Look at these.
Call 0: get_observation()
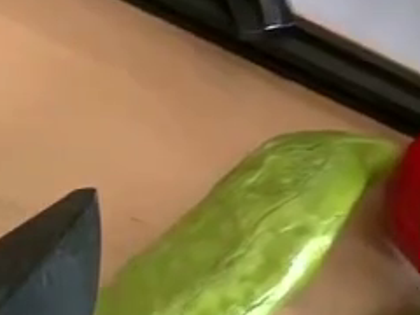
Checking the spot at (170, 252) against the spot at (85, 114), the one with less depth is the spot at (170, 252).
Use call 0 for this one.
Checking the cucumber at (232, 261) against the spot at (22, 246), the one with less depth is the spot at (22, 246).
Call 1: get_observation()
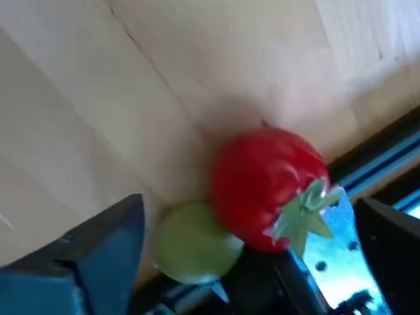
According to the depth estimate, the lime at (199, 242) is two hundred three millimetres from the camera.
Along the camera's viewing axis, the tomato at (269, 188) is one hundred sixty-eight millimetres out.
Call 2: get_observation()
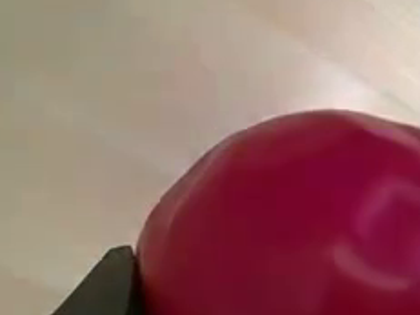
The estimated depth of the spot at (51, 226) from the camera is one hundred seventy-four millimetres.
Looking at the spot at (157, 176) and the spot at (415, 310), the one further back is the spot at (157, 176).
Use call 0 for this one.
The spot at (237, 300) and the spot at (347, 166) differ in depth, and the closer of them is the spot at (237, 300).
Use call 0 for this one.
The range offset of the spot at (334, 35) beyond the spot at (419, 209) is one hundred forty-seven millimetres.
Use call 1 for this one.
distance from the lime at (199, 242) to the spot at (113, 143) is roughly eighty-two millimetres
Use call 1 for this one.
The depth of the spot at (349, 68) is two hundred eight millimetres.
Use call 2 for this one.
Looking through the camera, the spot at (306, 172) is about eighty millimetres away.
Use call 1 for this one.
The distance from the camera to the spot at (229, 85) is one hundred ninety-seven millimetres.
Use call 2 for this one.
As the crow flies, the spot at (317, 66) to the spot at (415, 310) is one hundred one millimetres.
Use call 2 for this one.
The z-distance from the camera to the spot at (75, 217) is one hundred seventy-three millimetres.
